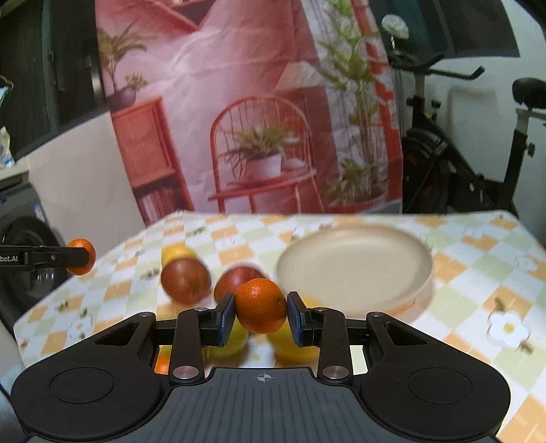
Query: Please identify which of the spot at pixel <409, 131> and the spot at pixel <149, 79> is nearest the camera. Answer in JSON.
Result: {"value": "spot at pixel <149, 79>"}
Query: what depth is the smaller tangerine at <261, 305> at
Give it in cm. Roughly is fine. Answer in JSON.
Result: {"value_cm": 13}
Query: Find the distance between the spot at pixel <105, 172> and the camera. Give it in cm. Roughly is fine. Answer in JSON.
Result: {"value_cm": 109}
